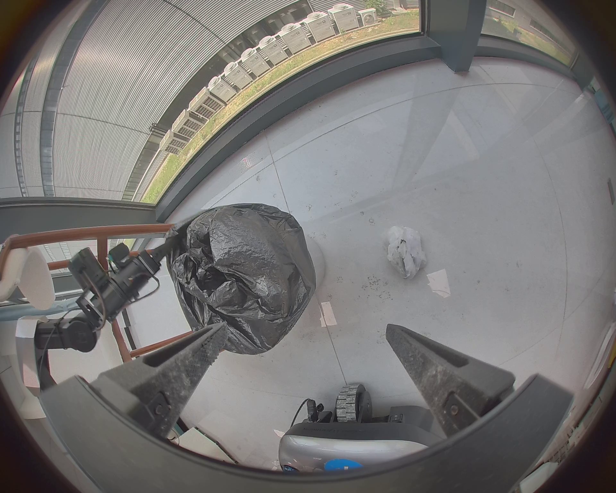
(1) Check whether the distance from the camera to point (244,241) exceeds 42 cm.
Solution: No
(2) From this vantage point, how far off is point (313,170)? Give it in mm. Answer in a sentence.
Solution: The distance between the lens and point (313,170) is 426 mm.
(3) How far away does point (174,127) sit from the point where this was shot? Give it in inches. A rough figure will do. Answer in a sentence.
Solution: The distance between the lens and point (174,127) is 16 in.
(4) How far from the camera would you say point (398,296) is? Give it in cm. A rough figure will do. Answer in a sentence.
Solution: Point (398,296) has a depth from the camera of 36 cm.
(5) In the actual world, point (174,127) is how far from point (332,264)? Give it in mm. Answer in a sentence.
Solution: Point (332,264) lies at a distance from point (174,127) of about 686 mm.
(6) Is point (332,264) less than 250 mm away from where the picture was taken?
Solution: No
